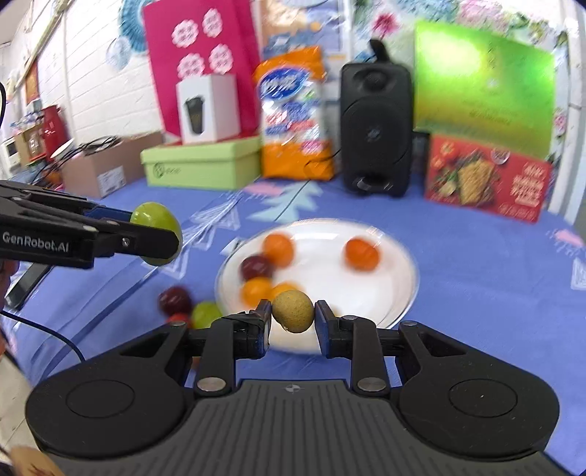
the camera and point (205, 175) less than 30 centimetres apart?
no
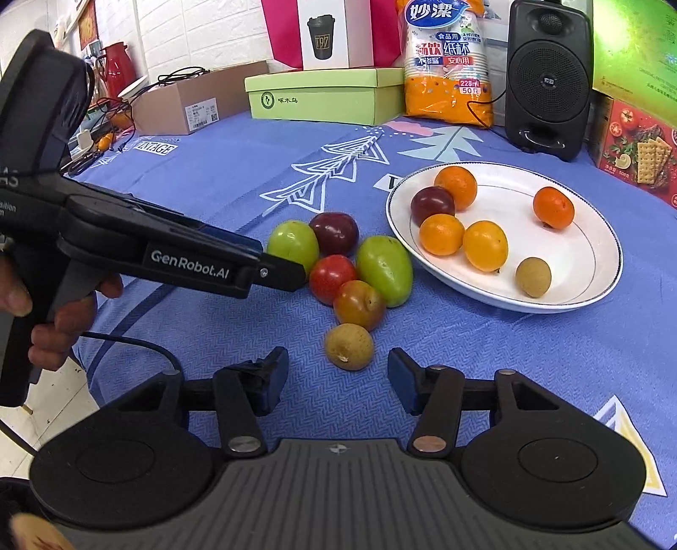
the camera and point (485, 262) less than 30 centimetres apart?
yes
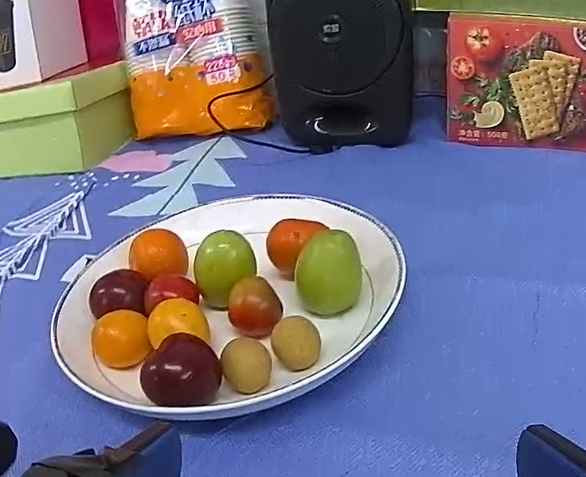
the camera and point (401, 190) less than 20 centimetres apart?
no
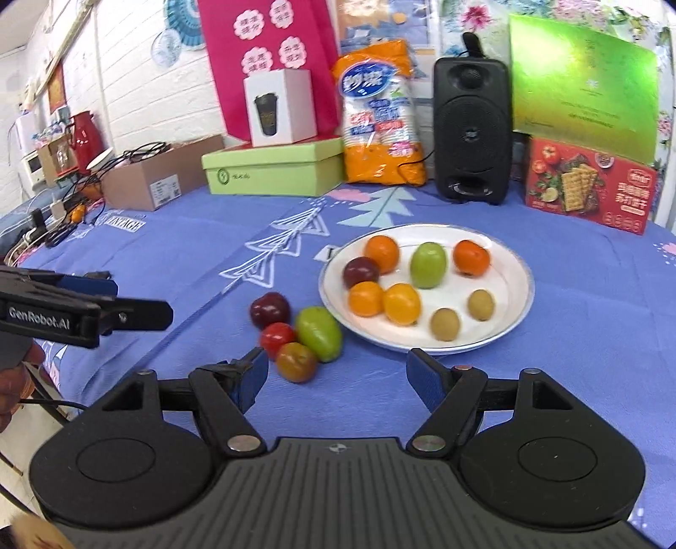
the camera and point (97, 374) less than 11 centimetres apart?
no
